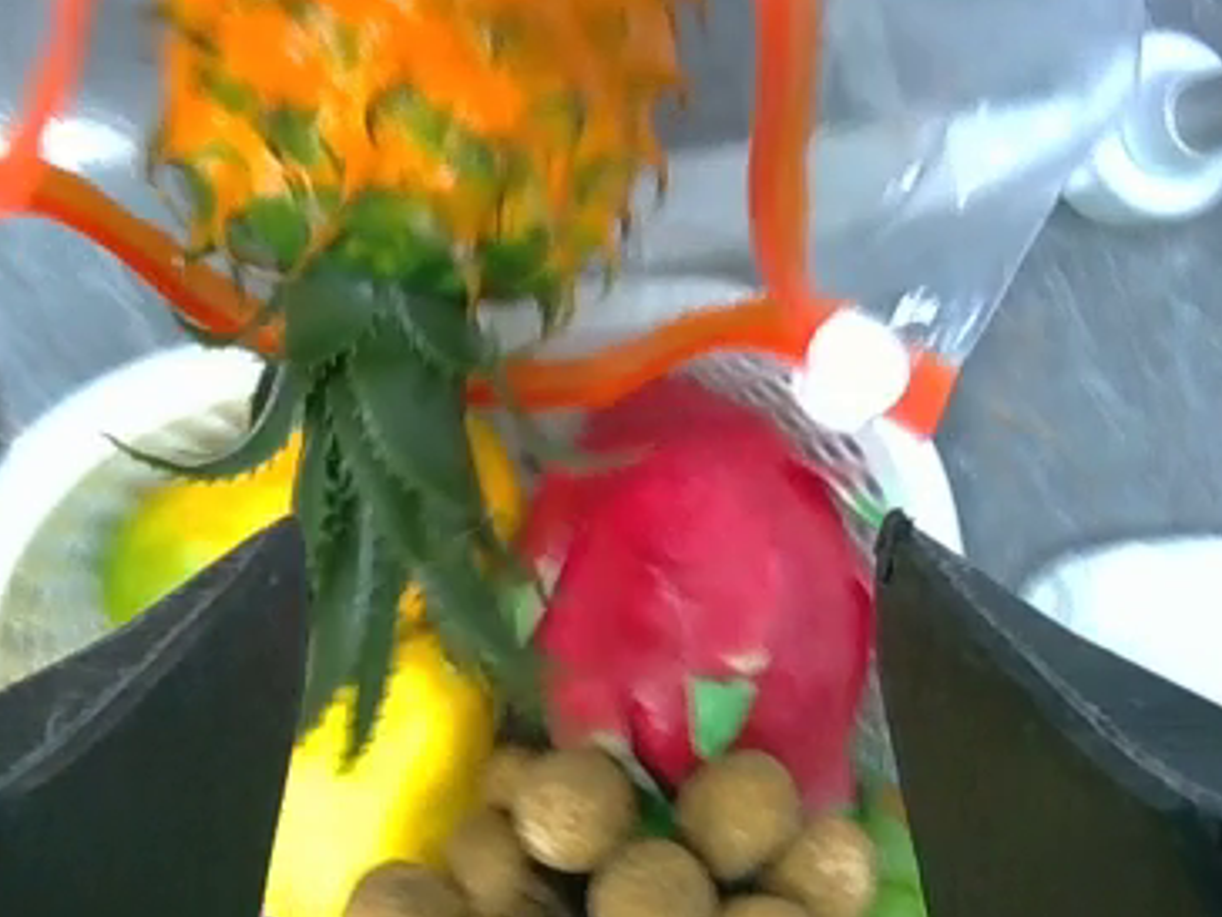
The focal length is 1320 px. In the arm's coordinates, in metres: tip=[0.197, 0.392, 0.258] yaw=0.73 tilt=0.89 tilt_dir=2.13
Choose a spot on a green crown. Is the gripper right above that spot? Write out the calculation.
Green crown: pixel (364, 448)
Going straight down, the gripper lands at: (429, 458)
Gap right in the image ≈ -0.022 m
Gap up in the image ≈ 0.009 m
Image right, in the arm's axes = (cos(yaw), sin(yaw)) = (cos(0.73), sin(0.73)) = (0.745, 0.667)
Image up, in the arm's axes = (-sin(yaw), cos(yaw)) = (-0.667, 0.745)
Move = gap right · image right + gap up · image up = -0.022 · (0.745, 0.667) + 0.009 · (-0.667, 0.745) = (-0.022, -0.008) m
Target = tip + move = (0.197, 0.392) + (-0.022, -0.008) = (0.175, 0.384) m
Length of the move = √((-0.022)² + (-0.008)²) = 0.023 m
Lined up (within 0.02 m)? 0.023 ≥ 0.02, so no
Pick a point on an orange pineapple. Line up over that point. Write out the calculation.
Orange pineapple: pixel (431, 78)
Going straight down, the gripper lands at: (429, 458)
Gap right in the image ≈ -0.012 m
Gap up in the image ≈ 0.070 m
Image right, in the arm's axes = (cos(yaw), sin(yaw)) = (cos(0.73), sin(0.73)) = (0.745, 0.667)
Image up, in the arm's axes = (-sin(yaw), cos(yaw)) = (-0.667, 0.745)
Move = gap right · image right + gap up · image up = -0.012 · (0.745, 0.667) + 0.070 · (-0.667, 0.745) = (-0.056, 0.044) m
Target = tip + move = (0.197, 0.392) + (-0.056, 0.044) = (0.141, 0.436) m
Length of the move = √((-0.056)² + 0.044²) = 0.071 m
Already lined up (within 0.02 m)? 0.071 ≥ 0.02, so no
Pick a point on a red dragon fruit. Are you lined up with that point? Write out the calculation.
Red dragon fruit: pixel (683, 562)
Going straight down, the gripper lands at: (429, 458)
Gap right in the image ≈ 0.052 m
Gap up in the image ≈ -0.020 m
Image right, in the arm's axes = (cos(yaw), sin(yaw)) = (cos(0.73), sin(0.73)) = (0.745, 0.667)
Image up, in the arm's axes = (-sin(yaw), cos(yaw)) = (-0.667, 0.745)
Move = gap right · image right + gap up · image up = 0.052 · (0.745, 0.667) + (-0.020) · (-0.667, 0.745) = (0.052, 0.020) m
Target = tip + move = (0.197, 0.392) + (0.052, 0.020) = (0.249, 0.412) m
Length of the move = √(0.052² + 0.020²) = 0.056 m
Lined up (within 0.02 m)? 0.056 ≥ 0.02, so no
